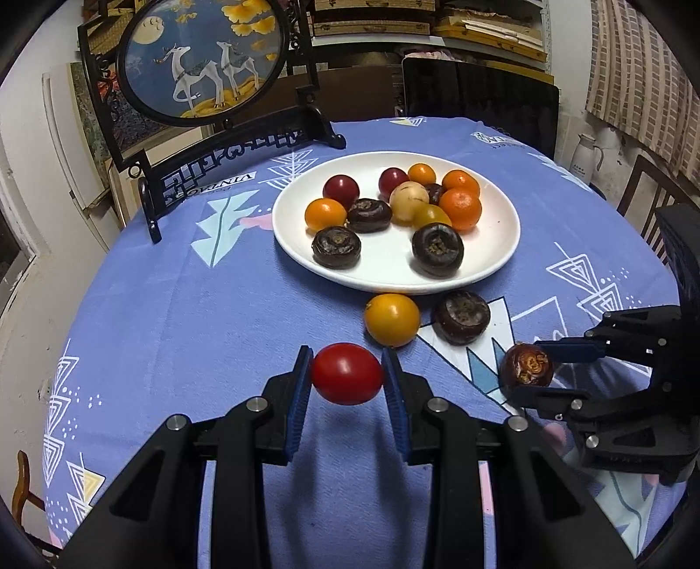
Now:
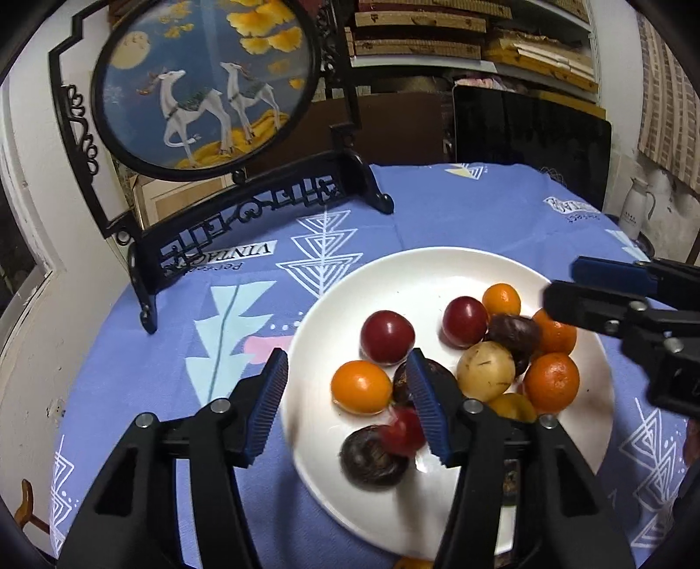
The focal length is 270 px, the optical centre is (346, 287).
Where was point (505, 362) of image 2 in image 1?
[419, 189]
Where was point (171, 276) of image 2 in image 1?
[171, 204]
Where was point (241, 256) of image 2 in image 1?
[228, 184]
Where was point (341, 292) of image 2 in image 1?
[308, 176]
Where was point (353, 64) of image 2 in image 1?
[313, 43]
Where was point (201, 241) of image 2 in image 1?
[197, 174]
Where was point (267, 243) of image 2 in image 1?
[248, 174]
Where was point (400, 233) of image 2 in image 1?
hidden
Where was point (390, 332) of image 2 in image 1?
[342, 185]
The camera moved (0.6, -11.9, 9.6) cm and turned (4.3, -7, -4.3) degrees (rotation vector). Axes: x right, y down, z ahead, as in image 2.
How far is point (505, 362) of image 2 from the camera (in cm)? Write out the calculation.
In image 1: (419, 189)
Lens distortion: too large to triangulate
Estimated depth ≈ 14.4 cm
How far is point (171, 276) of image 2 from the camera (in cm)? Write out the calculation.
In image 1: (171, 204)
Lens distortion: too large to triangulate
Estimated depth ≈ 32.8 cm
